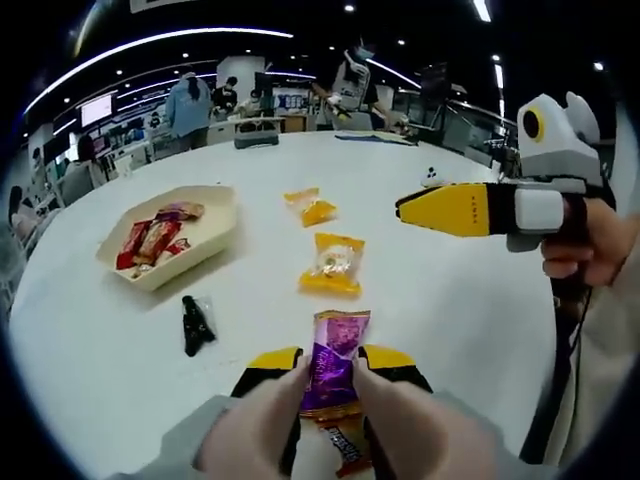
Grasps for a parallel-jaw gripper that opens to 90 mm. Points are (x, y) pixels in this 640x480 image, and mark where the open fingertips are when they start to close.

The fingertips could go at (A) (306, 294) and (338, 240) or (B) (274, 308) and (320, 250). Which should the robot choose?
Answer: A

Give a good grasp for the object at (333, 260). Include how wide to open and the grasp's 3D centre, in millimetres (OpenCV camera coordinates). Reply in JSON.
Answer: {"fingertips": [[307, 241], [371, 251]], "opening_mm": 70, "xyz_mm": [13, -1, 228]}

